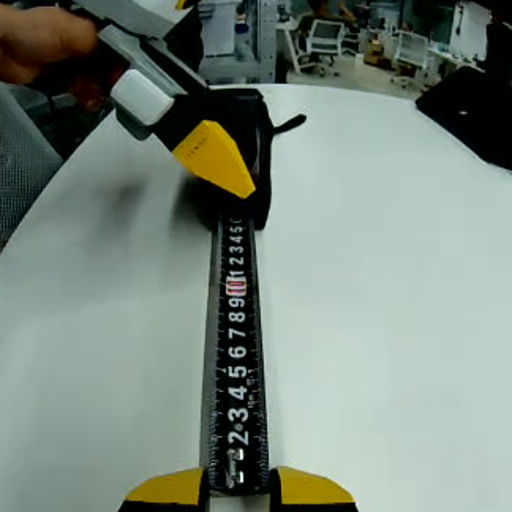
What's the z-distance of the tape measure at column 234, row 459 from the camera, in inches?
4.4
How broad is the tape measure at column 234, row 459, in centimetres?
2.3
